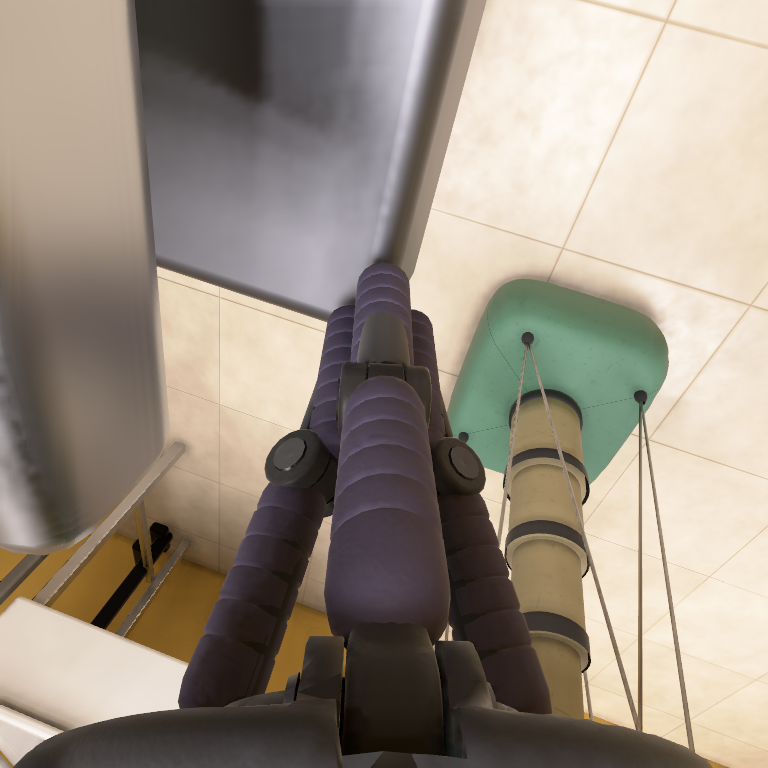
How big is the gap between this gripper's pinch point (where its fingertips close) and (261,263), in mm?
41

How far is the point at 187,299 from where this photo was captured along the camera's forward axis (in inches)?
61.94

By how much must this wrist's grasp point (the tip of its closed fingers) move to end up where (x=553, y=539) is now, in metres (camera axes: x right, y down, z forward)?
(0.296, 0.283, 0.727)

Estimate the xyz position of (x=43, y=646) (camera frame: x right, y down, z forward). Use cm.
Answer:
(-91.4, 70.4, 132.2)

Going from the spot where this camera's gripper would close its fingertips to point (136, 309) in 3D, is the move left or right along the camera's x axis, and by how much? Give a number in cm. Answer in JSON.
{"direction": "left", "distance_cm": 3.0}

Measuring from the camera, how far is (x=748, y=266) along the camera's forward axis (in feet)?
3.63

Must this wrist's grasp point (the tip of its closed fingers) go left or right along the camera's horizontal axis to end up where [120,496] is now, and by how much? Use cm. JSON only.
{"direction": "left", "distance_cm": 3.8}

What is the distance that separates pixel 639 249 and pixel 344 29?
48.26 inches

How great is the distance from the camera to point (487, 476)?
1664mm

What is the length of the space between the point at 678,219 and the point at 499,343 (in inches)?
18.53

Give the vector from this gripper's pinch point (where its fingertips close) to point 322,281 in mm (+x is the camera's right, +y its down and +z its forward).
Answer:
(-16, -16, 8)

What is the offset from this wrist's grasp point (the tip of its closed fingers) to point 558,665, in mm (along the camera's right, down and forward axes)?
(248, 411, 567)

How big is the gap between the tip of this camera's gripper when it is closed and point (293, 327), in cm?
143.3

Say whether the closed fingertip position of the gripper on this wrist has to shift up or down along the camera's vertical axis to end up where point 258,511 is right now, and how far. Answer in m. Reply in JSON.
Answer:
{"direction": "down", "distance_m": 0.038}

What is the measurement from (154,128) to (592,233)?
1.20 meters

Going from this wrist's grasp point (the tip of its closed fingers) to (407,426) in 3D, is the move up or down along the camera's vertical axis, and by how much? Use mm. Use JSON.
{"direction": "down", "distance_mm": 19}

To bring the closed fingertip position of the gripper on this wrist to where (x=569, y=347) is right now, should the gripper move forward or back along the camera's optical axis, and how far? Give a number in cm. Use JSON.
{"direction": "forward", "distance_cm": 98.3}

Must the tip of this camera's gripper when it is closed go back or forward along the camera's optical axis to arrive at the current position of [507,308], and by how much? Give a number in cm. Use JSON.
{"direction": "forward", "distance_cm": 101.0}

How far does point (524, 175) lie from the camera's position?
1120mm

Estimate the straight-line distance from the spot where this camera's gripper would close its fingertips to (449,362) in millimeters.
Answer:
1335
